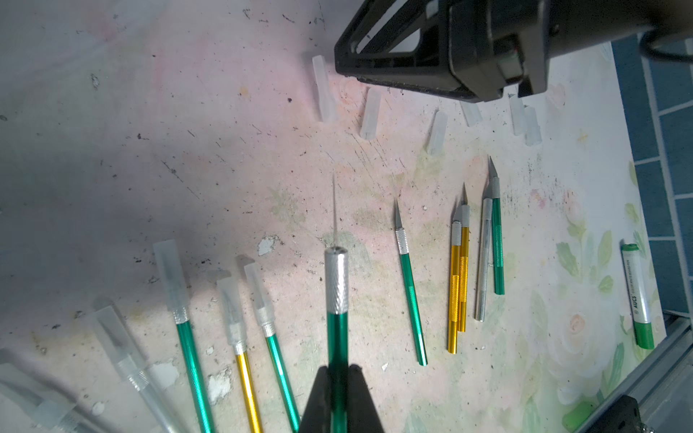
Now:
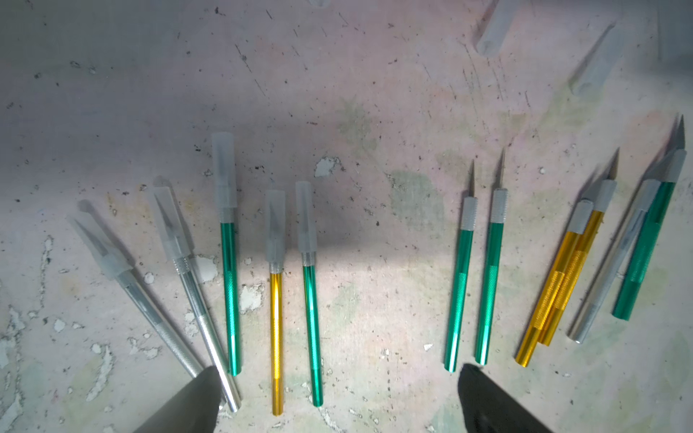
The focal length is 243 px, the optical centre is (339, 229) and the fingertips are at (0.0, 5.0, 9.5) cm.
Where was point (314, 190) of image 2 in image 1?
[261, 267]
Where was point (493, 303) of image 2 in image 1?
[418, 314]
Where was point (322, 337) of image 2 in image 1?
[296, 395]
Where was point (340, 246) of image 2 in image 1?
[294, 307]
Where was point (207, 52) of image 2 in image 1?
[134, 172]
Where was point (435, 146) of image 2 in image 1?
[349, 208]
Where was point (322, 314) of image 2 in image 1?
[292, 374]
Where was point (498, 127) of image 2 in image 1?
[388, 185]
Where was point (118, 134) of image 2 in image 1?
[40, 268]
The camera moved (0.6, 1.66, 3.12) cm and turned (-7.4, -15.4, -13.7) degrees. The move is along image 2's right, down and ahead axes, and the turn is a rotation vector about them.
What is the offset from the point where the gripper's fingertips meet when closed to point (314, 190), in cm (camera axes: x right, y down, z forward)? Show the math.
Match in image 1: (261, 267)
Lens distortion: small, but non-square pixels can throw off triangulation
Estimated depth: about 15.1 cm
Right of the camera = (x - centre x) * depth / focal length = (314 - 339) * 15.1 / 243 = -1.6 cm
Down from the camera = (y - centre y) * depth / focal length = (190 - 229) * 15.1 / 243 = -2.4 cm
From the fingertips = (right, down, depth) - fingertips = (-1.6, -2.4, 15.1) - (0.0, 5.0, 9.5) = (-1.6, -7.4, 5.6) cm
Would closing now pinch that exact spot? no
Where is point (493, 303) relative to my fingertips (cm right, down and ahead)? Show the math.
Match in image 1: (418, 314)
Lens distortion: small, but non-square pixels can throw off triangulation
Estimated depth: about 16.3 cm
Right of the camera: about 10.3 cm
Down from the camera: about 4.6 cm
From the fingertips = (right, down, depth) - fingertips = (10.3, 4.6, 16.3) - (0.0, 5.0, 9.5) = (10.3, -0.4, 6.8) cm
Would closing now pinch that exact spot? no
